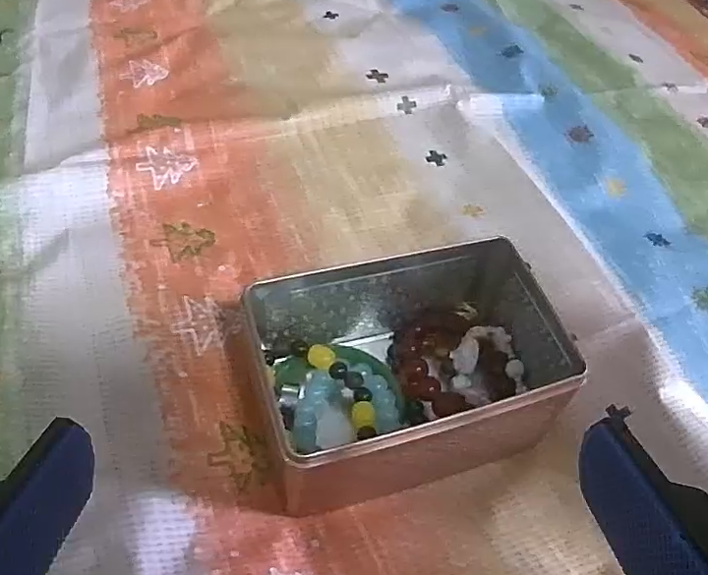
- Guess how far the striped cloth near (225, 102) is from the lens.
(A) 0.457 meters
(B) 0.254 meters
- (A)
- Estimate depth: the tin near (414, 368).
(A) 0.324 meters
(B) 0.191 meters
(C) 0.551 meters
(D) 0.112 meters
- (A)
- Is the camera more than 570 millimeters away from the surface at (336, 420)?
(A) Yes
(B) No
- (B)
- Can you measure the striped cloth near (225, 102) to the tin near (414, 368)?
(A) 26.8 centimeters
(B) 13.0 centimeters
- (A)
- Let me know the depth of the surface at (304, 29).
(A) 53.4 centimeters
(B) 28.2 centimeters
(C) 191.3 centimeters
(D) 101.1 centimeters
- (A)
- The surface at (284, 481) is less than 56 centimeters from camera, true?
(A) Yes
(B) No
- (A)
